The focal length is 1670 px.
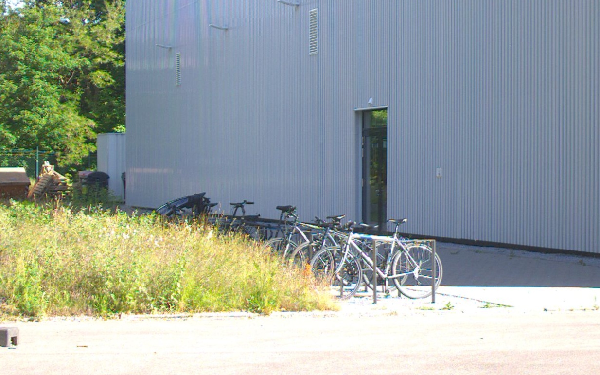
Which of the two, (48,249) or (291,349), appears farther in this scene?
(48,249)

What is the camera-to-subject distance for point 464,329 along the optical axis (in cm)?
1613

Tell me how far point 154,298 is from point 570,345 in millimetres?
5394

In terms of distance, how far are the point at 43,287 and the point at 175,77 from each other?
1773 inches

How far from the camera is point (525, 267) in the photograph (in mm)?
26620

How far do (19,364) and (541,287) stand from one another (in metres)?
11.1

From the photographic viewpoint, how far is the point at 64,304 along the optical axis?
17490mm

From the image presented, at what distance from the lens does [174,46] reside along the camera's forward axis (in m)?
62.3

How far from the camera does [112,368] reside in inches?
481

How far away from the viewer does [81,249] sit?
735 inches

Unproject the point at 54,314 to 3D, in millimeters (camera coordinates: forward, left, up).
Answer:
(17162, 2533, -1301)

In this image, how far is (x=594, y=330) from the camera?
1616 cm

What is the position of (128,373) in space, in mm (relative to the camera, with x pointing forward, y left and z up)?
(12106, 1250, -1343)

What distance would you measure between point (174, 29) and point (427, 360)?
50.2m

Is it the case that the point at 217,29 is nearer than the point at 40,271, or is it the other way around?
the point at 40,271

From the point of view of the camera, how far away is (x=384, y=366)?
1245cm

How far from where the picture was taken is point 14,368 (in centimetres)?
1227

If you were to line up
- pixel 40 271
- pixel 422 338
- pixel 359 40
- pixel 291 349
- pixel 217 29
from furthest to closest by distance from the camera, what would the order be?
pixel 217 29
pixel 359 40
pixel 40 271
pixel 422 338
pixel 291 349

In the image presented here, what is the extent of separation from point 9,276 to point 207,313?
2136mm

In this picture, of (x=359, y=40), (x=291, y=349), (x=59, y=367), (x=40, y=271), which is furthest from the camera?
(x=359, y=40)

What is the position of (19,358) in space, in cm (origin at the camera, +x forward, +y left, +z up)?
(1276, 215, -130)

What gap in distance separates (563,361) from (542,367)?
460 millimetres
